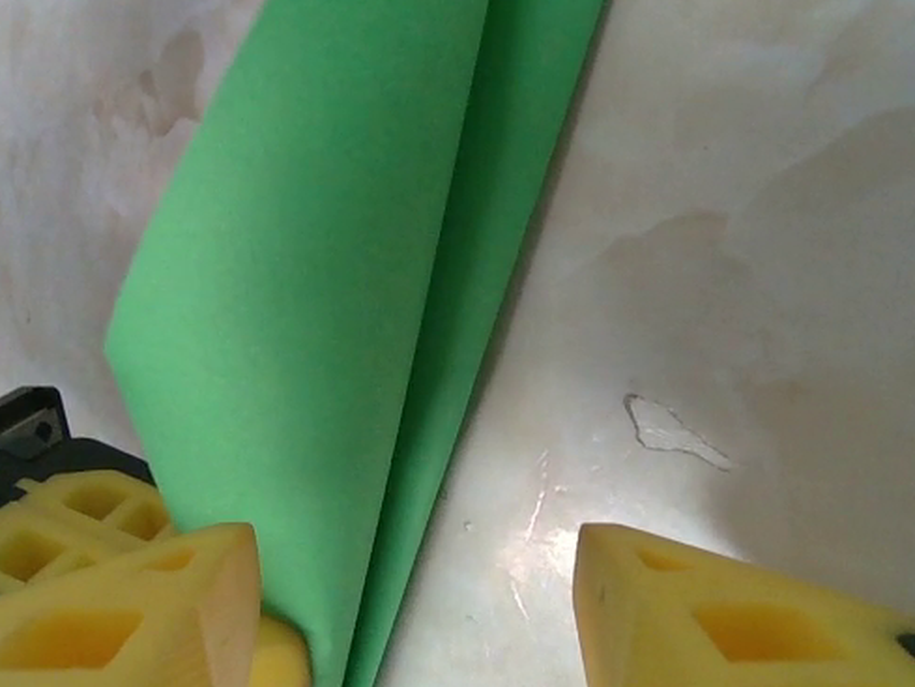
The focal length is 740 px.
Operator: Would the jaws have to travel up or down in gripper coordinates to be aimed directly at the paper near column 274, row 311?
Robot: up
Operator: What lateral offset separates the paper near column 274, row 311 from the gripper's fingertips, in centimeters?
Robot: 2.0 cm left
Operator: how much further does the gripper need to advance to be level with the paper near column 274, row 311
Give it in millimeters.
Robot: 22 mm
